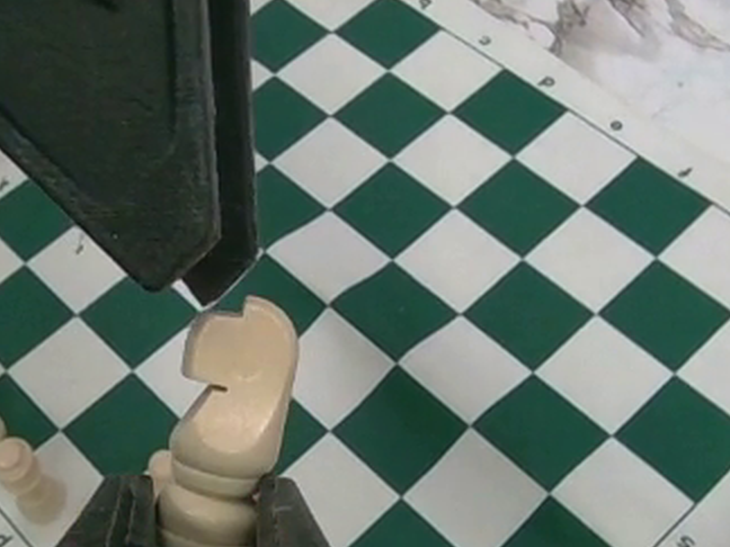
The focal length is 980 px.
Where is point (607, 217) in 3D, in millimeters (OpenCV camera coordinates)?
(98, -22, 422)

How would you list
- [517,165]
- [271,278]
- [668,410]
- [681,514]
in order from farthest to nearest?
[517,165], [271,278], [668,410], [681,514]

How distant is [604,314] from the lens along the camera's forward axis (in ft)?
1.301

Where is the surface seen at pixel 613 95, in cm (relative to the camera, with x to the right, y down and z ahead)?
(10.8, -7.7, 45.9)

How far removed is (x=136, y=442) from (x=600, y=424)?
174 millimetres

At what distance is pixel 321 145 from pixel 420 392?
0.423 ft

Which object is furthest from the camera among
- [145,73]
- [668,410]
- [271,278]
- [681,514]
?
[271,278]

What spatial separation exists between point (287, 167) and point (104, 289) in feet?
0.318

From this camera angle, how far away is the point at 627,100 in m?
0.457

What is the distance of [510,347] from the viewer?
1.273ft

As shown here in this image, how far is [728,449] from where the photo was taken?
366mm

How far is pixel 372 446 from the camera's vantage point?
1.197 feet

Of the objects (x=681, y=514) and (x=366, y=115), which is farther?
(x=366, y=115)

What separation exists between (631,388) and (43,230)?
0.251m

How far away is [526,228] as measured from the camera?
0.419 m

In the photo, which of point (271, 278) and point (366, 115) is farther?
point (366, 115)

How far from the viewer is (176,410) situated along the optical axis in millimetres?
372

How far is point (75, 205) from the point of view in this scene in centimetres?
12.2

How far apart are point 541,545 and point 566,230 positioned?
13.6 cm

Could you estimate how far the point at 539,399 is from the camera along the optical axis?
37.5cm

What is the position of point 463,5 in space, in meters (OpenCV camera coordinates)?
(0.045, -0.127, 0.491)
